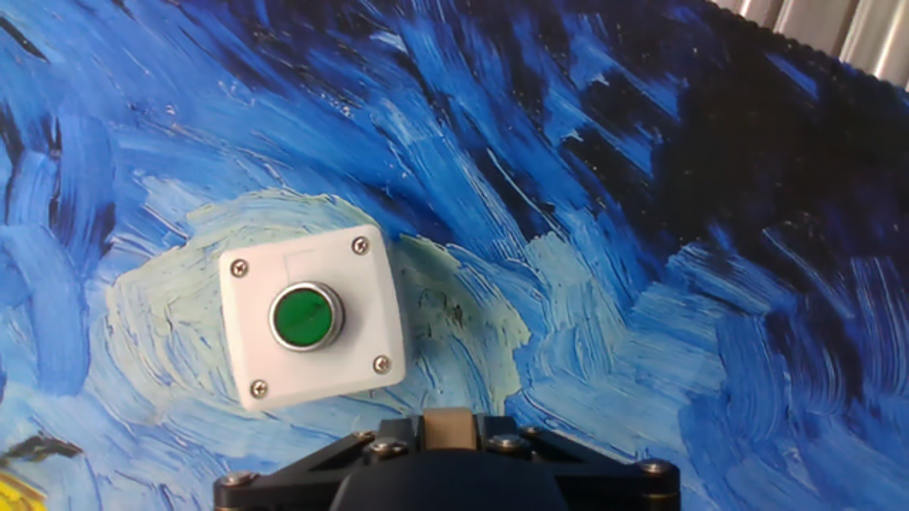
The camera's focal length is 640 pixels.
The distance from the camera to the green round button @ (304,318) comes out to 9.9 in.
To fit around the green round button @ (304,318), the fingers should spread 0.9 in.
